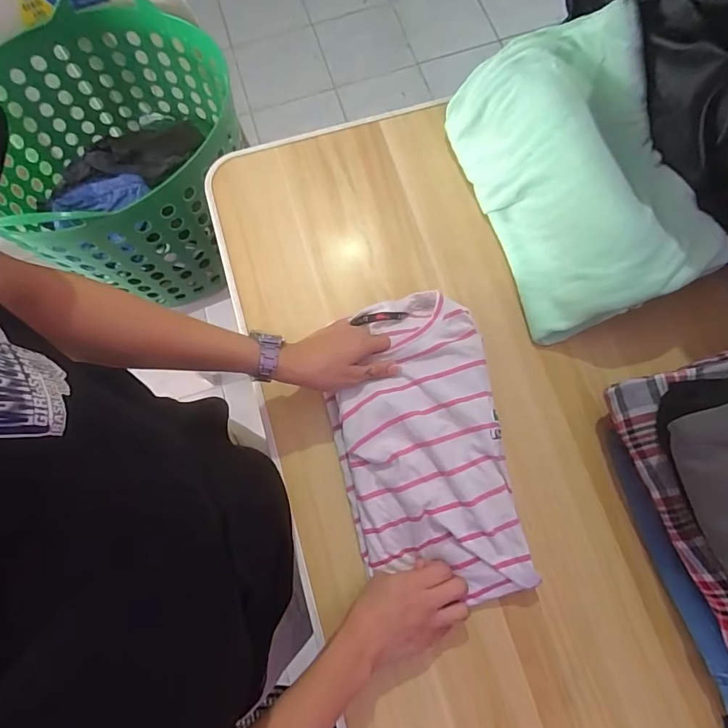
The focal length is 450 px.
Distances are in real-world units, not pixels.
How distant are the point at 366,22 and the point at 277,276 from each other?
143.3 centimetres

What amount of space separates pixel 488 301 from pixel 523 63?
257mm

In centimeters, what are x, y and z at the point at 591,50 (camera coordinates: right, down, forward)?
(24.4, -33.8, 47.7)

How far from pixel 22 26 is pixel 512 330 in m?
0.904

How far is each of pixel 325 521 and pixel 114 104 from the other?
0.877 meters

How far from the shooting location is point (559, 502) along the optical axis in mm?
486

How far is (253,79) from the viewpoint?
1.510 meters

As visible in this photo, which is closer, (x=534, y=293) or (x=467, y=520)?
(x=467, y=520)

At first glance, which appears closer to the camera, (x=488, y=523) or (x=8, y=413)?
(x=8, y=413)

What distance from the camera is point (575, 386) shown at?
501mm

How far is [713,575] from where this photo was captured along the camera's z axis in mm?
385

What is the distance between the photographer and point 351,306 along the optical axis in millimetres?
536

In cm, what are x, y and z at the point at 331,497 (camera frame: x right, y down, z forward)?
(-3.5, 14.2, 48.6)

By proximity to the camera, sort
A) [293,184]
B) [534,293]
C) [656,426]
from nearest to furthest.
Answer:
[656,426], [534,293], [293,184]

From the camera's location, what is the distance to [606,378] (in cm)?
49.5

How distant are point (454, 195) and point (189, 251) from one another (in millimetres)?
443

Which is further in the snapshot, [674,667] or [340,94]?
[340,94]

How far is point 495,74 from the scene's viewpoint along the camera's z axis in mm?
490

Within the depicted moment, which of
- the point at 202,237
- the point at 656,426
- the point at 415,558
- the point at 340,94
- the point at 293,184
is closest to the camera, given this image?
the point at 656,426

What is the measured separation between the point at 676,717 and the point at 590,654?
0.304ft

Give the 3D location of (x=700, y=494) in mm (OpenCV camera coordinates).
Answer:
(266, 103, 354)

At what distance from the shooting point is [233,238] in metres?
0.546

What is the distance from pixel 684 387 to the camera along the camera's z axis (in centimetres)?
40.1
